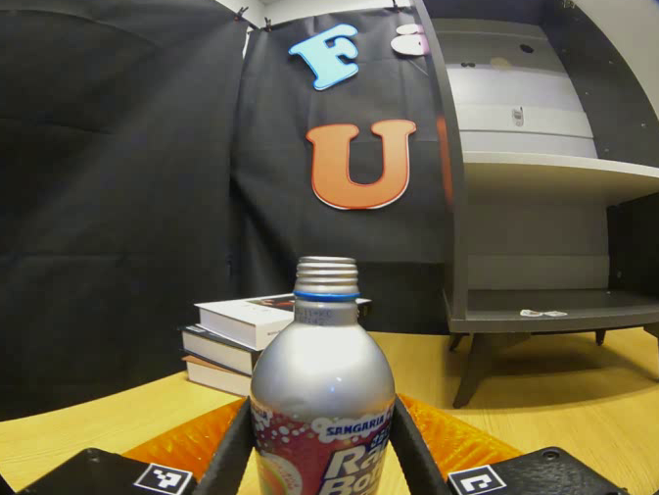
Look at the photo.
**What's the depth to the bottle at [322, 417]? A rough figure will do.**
9 cm

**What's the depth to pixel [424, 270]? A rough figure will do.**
71 cm

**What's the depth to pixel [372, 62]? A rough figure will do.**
85 cm

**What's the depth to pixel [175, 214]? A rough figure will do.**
77 cm

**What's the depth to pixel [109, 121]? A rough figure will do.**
62 cm

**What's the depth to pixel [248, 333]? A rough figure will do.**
36 cm

